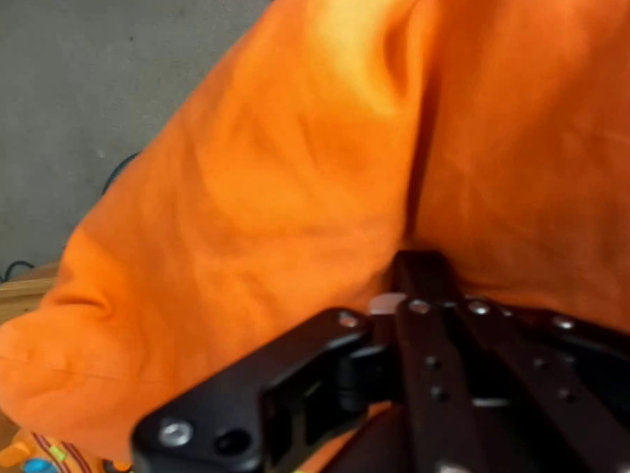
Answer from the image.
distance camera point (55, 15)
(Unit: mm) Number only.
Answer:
1265
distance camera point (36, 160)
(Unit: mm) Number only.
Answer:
1448
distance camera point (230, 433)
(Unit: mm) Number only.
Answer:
88
